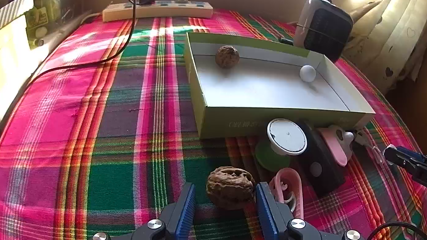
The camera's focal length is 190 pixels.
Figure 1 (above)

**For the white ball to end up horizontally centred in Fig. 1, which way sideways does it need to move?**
Left

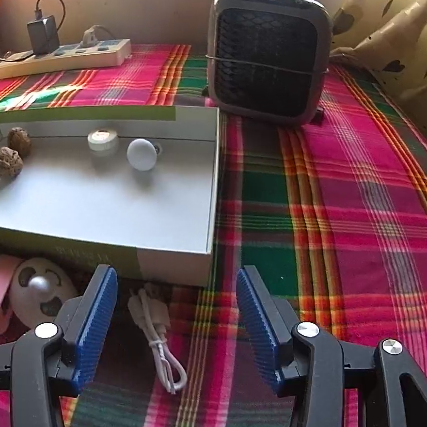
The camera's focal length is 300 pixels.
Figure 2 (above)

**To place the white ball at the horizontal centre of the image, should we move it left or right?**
Right

